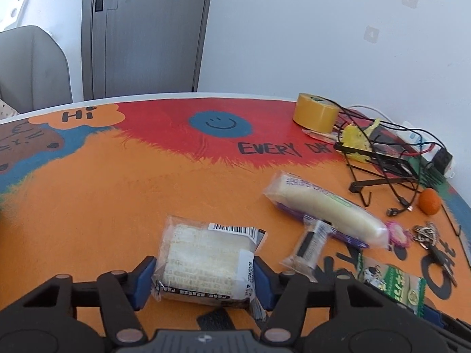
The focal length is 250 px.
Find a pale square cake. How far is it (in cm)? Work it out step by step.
Location: (207, 263)
Edges: (203, 304), (213, 223)
Size in pixels = sqrt((213 - 203)^2 + (304 - 223)^2) = 82 px
Real size: about 4.8 cm
Distance from the camera = focal length * real size / size in pixels = 250 * 4.8 / 82 = 14.6 cm
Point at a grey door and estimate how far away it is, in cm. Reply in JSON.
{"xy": [145, 32], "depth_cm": 140.0}
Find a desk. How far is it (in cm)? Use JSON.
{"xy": [98, 205], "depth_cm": 20.8}
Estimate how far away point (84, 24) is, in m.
1.190
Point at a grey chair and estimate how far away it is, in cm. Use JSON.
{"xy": [6, 69], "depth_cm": 52.4}
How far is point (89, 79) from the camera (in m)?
1.470
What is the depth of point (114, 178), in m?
0.236
